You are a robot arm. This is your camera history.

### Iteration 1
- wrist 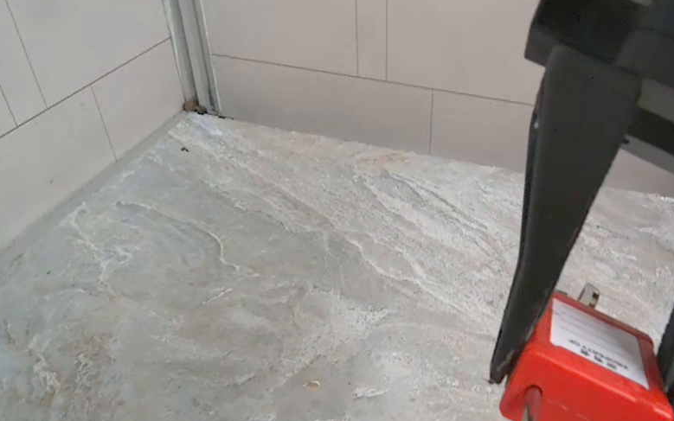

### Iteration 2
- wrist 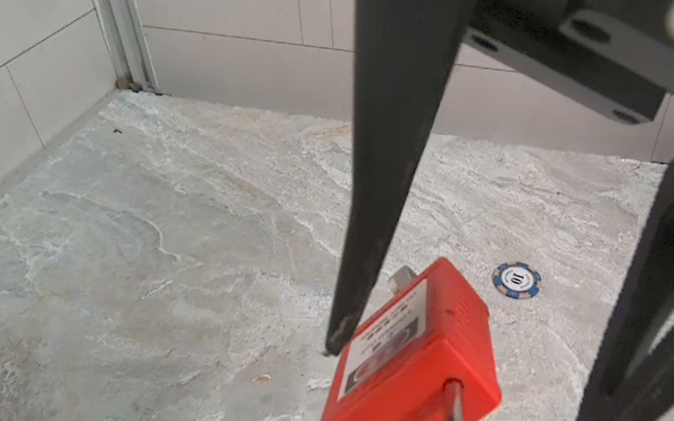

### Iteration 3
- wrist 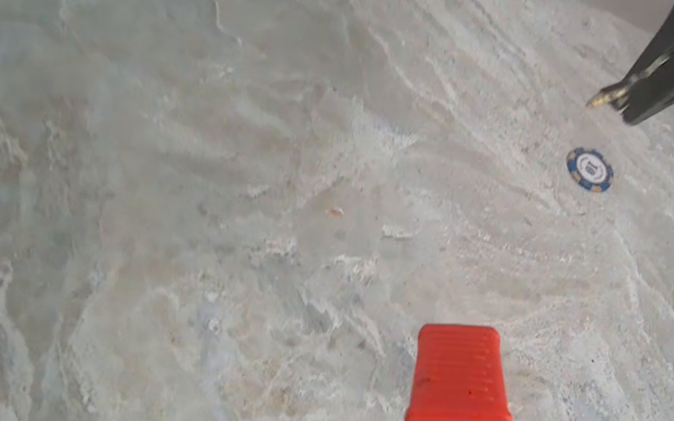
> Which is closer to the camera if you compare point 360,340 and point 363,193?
Point 360,340
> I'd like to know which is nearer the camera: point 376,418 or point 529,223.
Point 376,418
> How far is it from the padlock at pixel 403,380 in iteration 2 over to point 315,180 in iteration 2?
About 48.5 cm
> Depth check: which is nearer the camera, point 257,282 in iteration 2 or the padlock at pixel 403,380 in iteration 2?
The padlock at pixel 403,380 in iteration 2
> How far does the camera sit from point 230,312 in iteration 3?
About 34.4 cm
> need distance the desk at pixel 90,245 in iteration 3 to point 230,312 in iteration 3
About 8.5 cm
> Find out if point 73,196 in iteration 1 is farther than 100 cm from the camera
No
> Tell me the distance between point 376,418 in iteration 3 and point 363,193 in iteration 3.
About 14.5 cm
